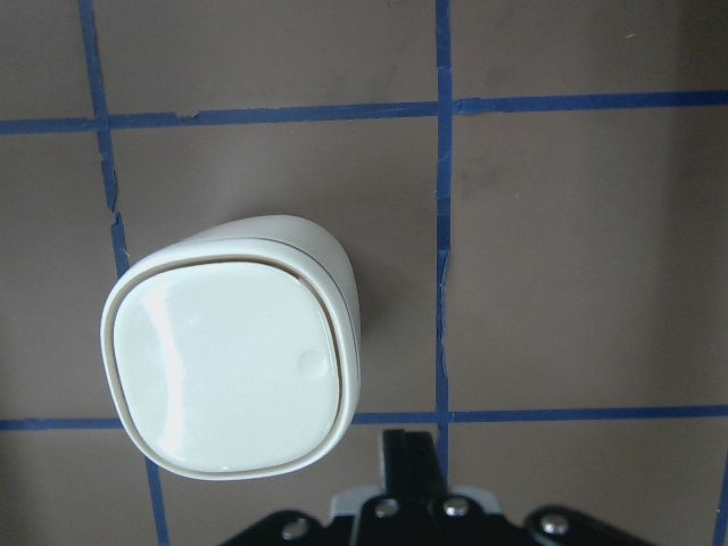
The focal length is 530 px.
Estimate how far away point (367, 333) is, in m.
0.41
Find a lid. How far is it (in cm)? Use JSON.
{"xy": [225, 347], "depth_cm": 26.8}
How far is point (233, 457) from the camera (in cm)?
28.4
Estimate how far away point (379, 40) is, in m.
0.36
